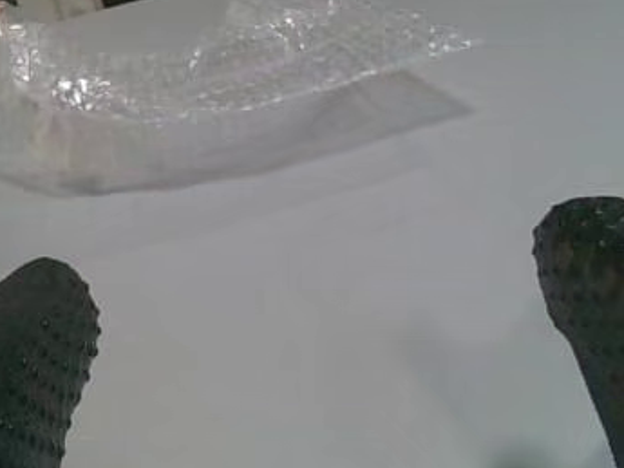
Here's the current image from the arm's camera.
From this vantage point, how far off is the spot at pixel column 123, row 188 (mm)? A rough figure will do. about 283 mm
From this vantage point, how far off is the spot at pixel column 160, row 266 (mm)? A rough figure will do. about 240 mm
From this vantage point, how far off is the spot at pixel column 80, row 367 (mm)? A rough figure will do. about 93 mm
